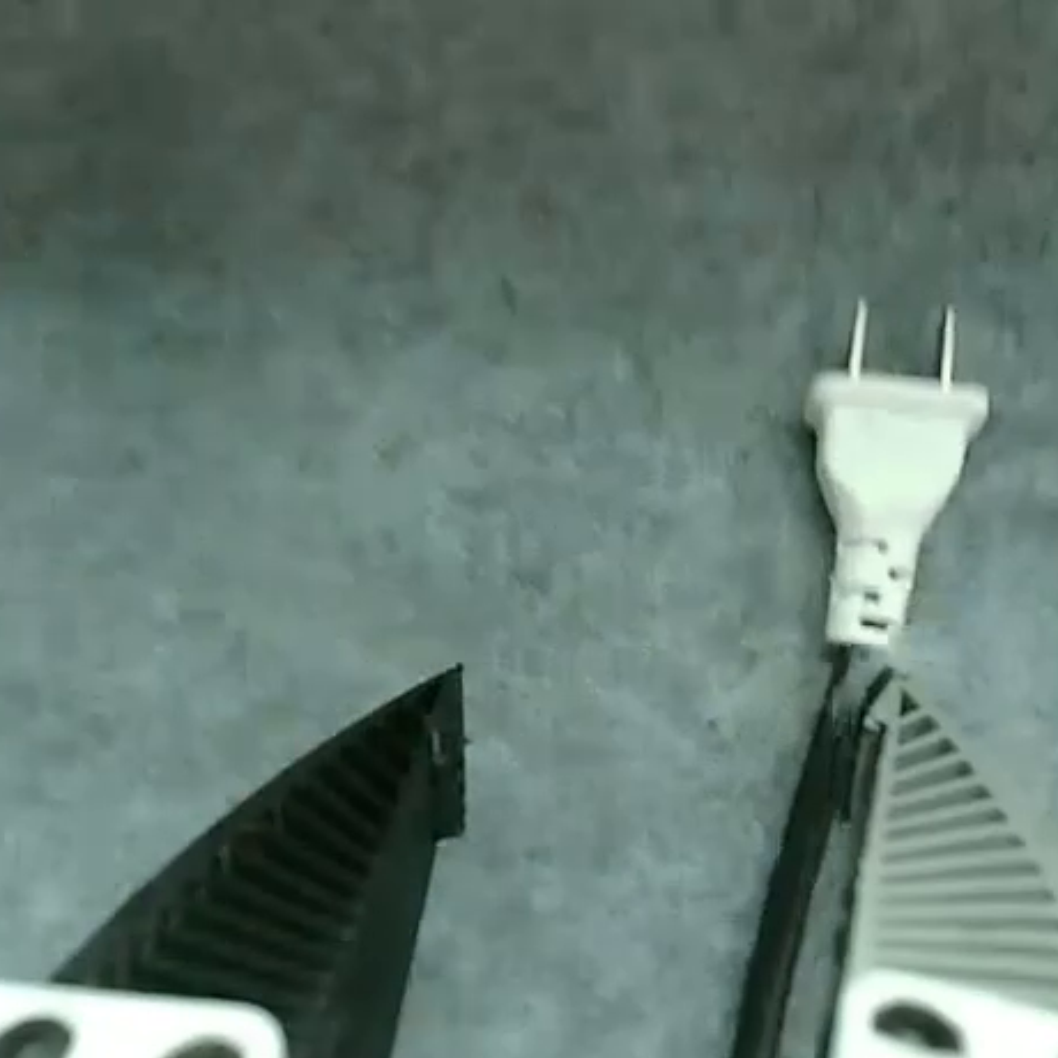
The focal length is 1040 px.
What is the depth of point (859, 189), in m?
0.169
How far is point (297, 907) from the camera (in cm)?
9.3
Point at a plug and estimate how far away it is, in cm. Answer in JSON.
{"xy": [895, 474], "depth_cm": 14.7}
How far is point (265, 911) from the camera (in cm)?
9.1
